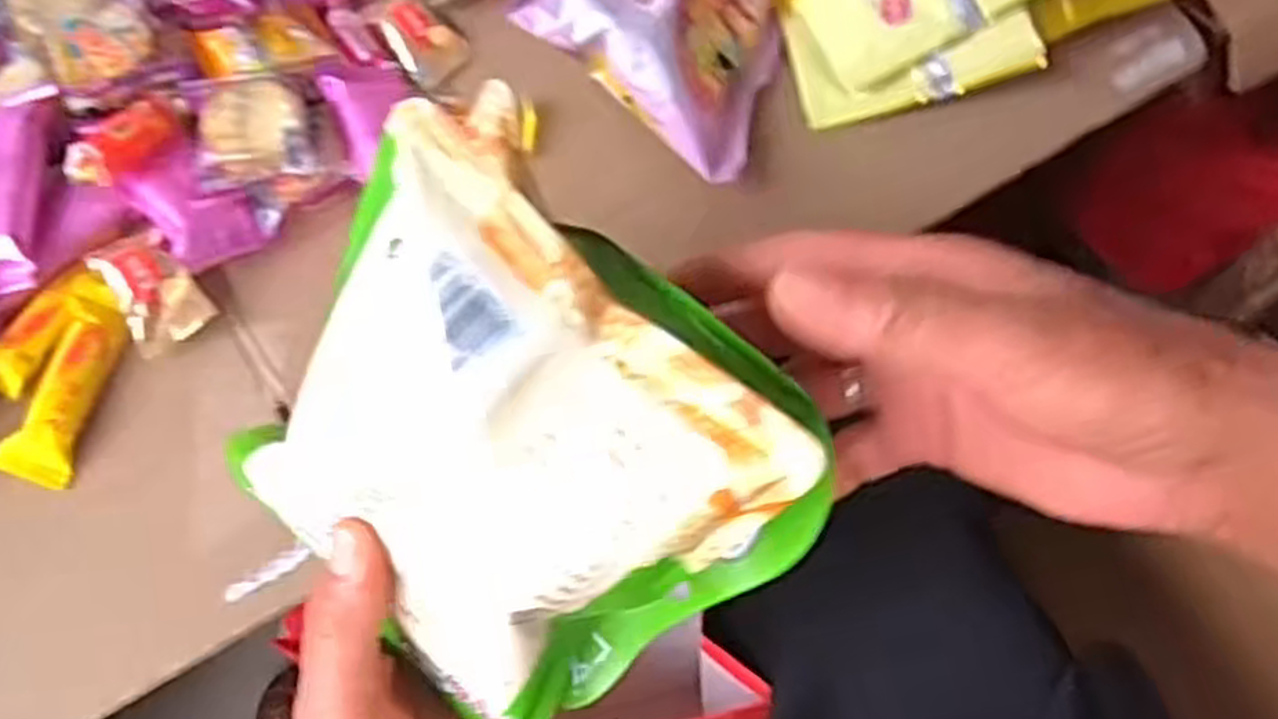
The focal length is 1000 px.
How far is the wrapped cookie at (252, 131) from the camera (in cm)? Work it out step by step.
Opposite edges: (195, 133), (315, 133)
True size ≈ 4.9 cm
Size in the image = 315 − 195 = 120 px
Distance from the camera = focal length × true size ÷ size in the image = 1000 × 4.9 ÷ 120 = 40.8 cm
